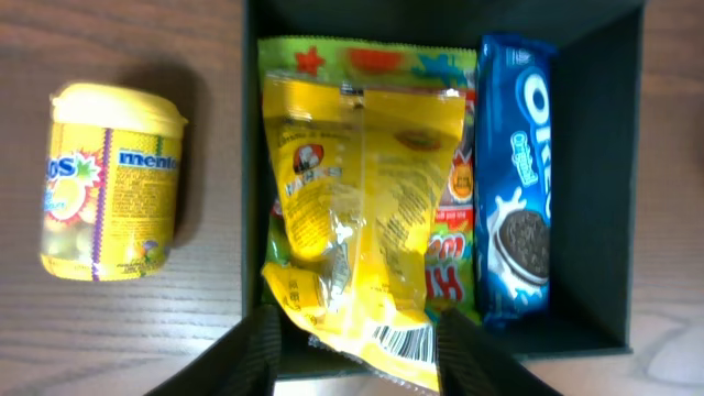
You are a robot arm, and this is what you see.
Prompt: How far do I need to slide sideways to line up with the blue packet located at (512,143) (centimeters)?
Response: right 9.4 cm

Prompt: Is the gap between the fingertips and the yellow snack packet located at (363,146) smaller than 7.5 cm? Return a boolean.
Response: false

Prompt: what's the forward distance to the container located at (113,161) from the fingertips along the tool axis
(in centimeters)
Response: around 8.3 cm

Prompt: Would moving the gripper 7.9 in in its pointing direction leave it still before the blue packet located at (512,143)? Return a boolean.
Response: false

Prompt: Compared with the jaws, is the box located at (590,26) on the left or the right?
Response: right

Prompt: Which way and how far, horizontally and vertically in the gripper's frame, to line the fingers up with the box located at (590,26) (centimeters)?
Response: right 13.3 cm, then up 7.1 cm

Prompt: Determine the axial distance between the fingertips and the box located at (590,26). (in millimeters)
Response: around 151 mm

